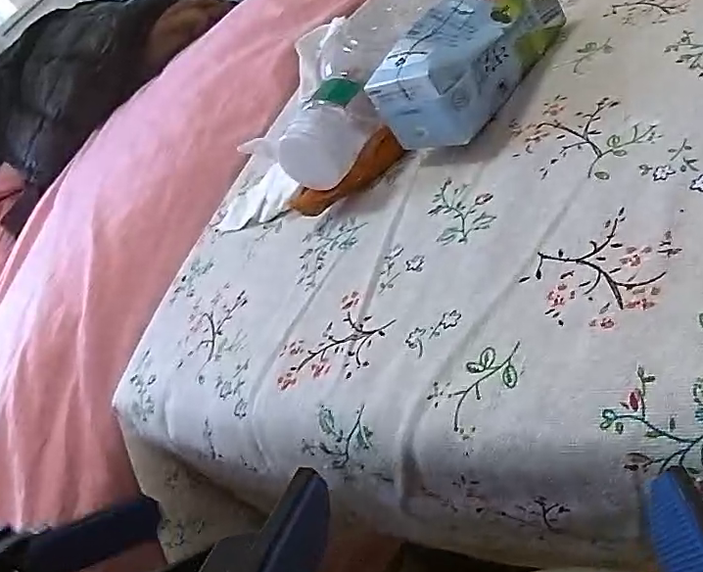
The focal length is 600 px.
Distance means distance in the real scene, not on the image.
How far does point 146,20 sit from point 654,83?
3.334ft

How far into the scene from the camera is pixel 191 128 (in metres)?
0.524

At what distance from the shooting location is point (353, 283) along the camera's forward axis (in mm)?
276

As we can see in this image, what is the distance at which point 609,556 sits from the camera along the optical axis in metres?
0.224

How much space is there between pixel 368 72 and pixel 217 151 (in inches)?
8.78

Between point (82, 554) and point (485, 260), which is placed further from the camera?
point (485, 260)

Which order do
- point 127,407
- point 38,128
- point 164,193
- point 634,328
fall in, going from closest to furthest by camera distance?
point 634,328 → point 127,407 → point 164,193 → point 38,128

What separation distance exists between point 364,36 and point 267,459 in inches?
8.98

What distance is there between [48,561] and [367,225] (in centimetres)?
21.2

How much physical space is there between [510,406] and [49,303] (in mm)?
407

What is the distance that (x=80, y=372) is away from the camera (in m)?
0.397

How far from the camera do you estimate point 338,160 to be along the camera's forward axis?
29.5 cm

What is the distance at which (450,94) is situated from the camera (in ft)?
0.845

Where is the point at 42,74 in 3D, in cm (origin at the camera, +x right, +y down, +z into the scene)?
(-63.3, -41.4, 103.8)

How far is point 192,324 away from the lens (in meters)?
0.353

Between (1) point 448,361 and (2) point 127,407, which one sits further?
(2) point 127,407

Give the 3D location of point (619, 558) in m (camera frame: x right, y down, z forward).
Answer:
(0.112, 0.119, 0.224)

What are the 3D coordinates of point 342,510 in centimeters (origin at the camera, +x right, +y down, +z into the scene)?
(-0.7, 10.8, 27.9)

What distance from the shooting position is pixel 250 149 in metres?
0.486

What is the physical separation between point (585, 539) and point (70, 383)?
13.83 inches

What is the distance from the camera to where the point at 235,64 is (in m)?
0.568

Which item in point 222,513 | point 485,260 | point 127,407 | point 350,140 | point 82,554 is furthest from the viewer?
point 222,513

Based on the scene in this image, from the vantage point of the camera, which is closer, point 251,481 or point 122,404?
point 251,481
